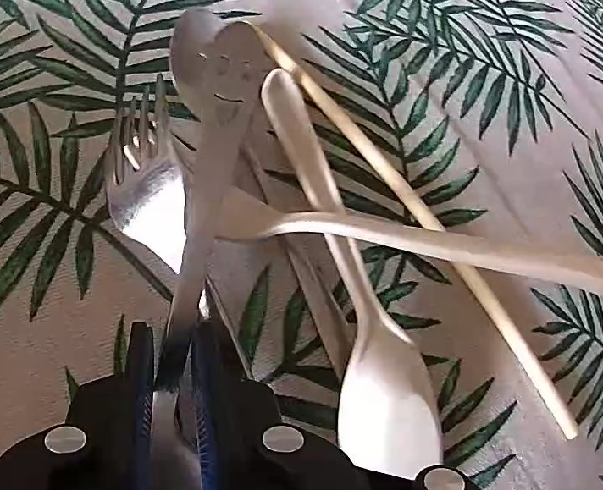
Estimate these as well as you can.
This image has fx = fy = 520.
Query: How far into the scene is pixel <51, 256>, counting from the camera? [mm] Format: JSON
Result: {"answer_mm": 136}
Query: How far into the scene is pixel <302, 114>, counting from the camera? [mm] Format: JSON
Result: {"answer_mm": 173}
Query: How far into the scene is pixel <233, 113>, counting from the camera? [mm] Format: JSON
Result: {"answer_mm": 141}
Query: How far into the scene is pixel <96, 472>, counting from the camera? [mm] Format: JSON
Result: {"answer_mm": 74}
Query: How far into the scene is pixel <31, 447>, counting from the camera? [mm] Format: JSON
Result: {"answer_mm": 72}
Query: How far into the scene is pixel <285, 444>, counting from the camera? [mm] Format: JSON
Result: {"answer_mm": 84}
